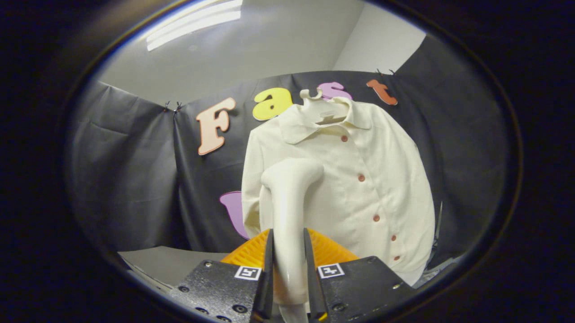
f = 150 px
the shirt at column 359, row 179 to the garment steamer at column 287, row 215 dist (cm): 20
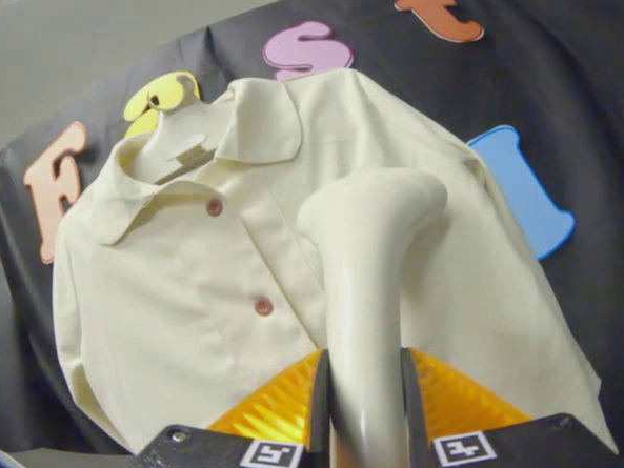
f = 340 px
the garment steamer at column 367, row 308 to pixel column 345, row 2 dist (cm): 100
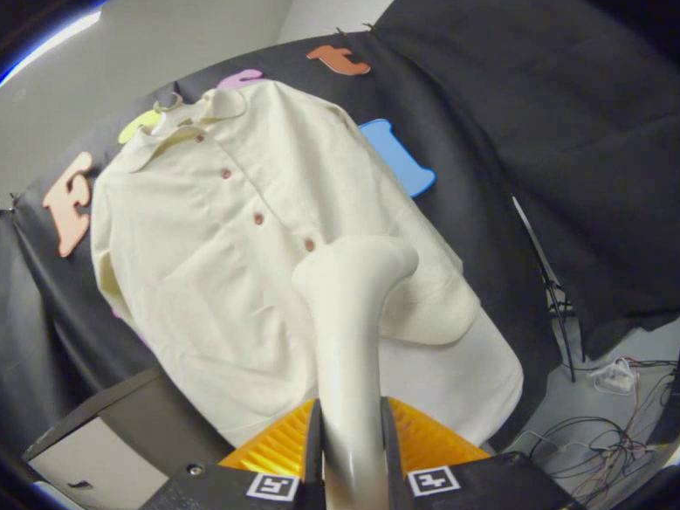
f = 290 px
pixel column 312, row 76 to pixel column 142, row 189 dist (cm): 82
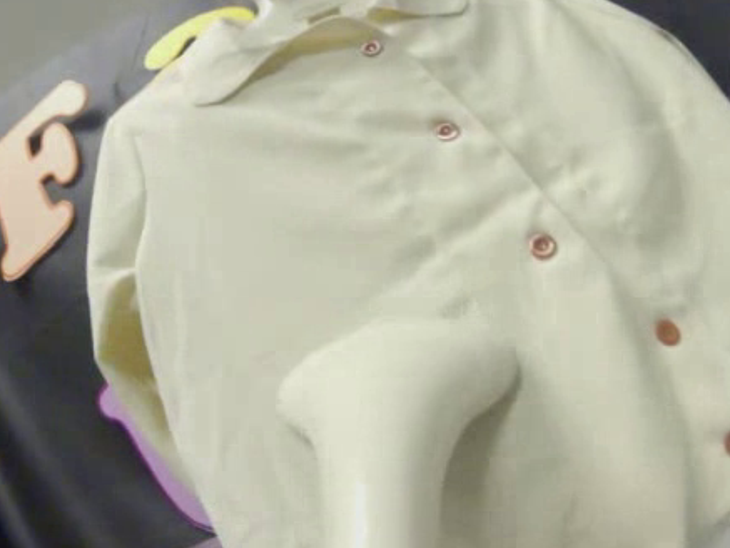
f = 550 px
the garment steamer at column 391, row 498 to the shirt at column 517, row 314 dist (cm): 15
